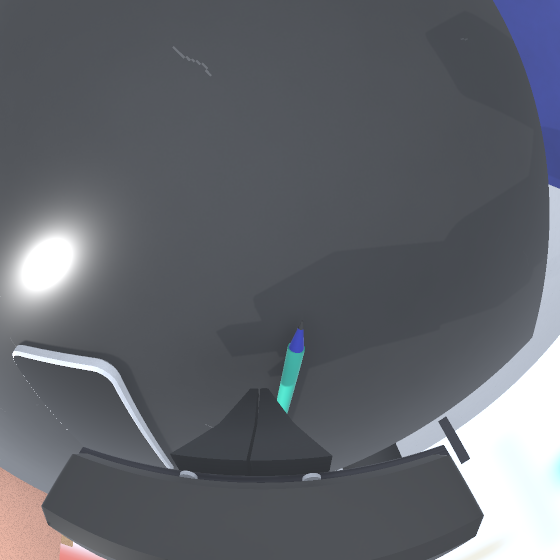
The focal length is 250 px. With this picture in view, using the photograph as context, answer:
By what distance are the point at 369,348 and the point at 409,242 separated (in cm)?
5.6

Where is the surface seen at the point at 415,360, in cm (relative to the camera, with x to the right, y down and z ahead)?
(8.1, 4.8, 13.2)

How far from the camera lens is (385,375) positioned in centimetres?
13.3

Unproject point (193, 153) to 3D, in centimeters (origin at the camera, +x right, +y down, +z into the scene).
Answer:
(-2.5, -3.6, 6.4)

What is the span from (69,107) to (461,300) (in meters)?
0.19

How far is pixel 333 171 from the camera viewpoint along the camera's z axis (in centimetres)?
7.3

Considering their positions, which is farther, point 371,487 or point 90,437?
point 90,437

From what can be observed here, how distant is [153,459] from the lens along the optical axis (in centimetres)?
14.4

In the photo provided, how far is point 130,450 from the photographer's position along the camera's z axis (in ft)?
0.44

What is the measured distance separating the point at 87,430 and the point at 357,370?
0.18m

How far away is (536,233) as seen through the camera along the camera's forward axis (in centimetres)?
10.0

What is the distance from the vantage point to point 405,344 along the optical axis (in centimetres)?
12.1

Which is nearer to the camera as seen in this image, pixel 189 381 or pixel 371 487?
pixel 371 487

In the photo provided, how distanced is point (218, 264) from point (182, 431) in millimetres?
124

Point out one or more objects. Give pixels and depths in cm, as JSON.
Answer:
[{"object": "pen", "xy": [291, 368], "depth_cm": 10.4}, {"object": "phone", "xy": [90, 403], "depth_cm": 10.2}]

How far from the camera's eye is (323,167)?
7.2cm

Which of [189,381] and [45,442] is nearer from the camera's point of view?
[189,381]

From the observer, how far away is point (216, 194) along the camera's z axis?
71mm
